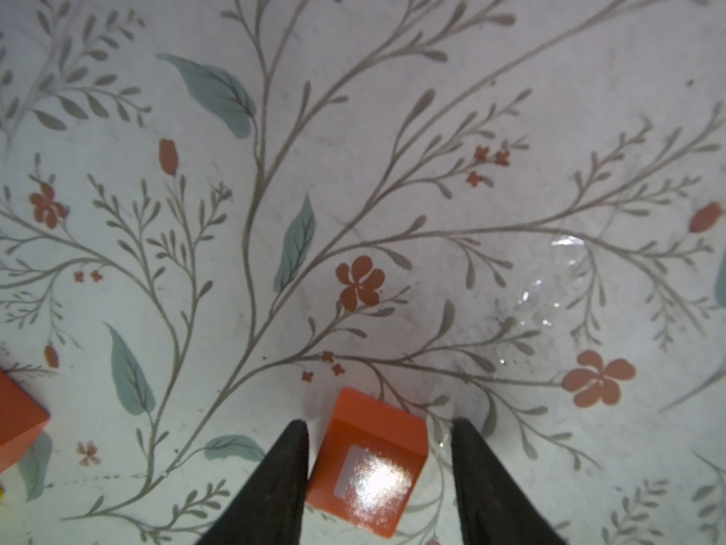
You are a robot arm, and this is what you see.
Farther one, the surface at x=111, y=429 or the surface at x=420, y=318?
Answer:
the surface at x=111, y=429
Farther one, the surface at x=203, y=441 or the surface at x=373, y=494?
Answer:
the surface at x=203, y=441
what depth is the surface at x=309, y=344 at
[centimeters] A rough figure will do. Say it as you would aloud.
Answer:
ten centimetres
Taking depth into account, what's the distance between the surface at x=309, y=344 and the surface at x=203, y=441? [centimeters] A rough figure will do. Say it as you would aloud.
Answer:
six centimetres
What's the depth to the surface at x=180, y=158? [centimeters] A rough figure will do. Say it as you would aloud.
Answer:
ten centimetres
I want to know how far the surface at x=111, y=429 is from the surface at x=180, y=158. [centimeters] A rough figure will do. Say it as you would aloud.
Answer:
ten centimetres
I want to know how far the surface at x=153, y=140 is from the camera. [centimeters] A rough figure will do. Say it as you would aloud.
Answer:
ten centimetres
